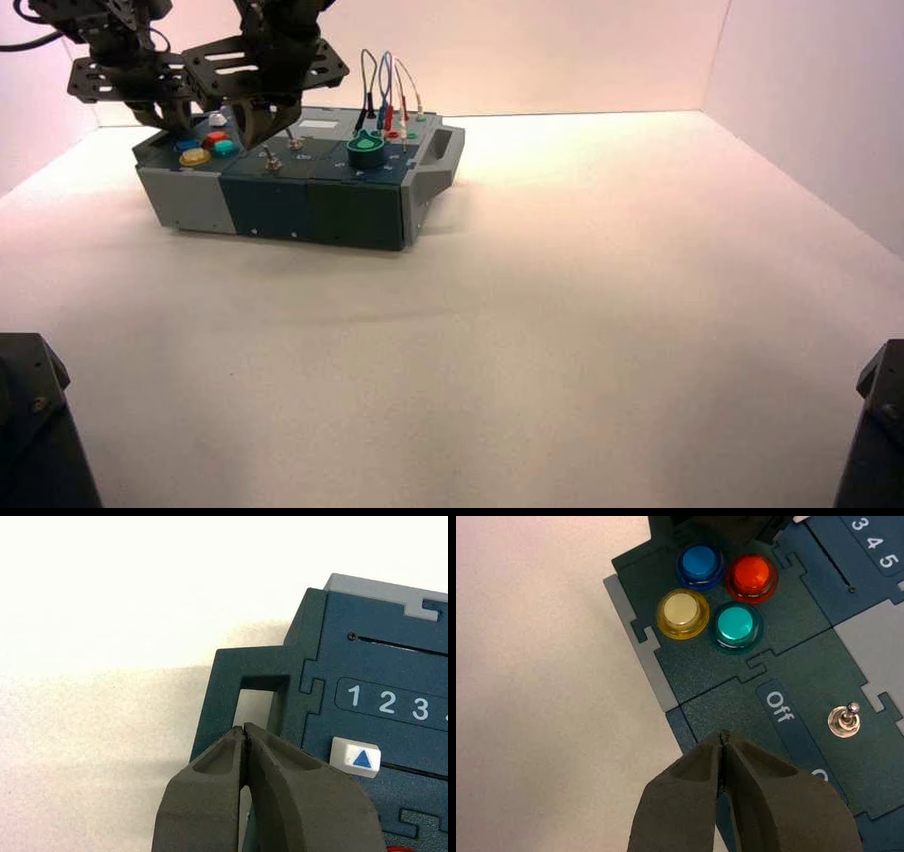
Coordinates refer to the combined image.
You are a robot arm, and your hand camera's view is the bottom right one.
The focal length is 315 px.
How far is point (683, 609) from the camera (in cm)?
18.5
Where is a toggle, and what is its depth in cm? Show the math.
Location: (844, 719)
Edge pixels: (828, 722), (859, 718)
Size in pixels = sqrt((859 - 828)^2 + (722 - 718)^2) = 31 px
True size ≈ 1.6 cm
Distance from the camera = focal length * true size / size in pixels = 315 * 1.6 / 31 = 16.3 cm
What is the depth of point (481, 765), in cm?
28.1
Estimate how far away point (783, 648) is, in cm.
18.0
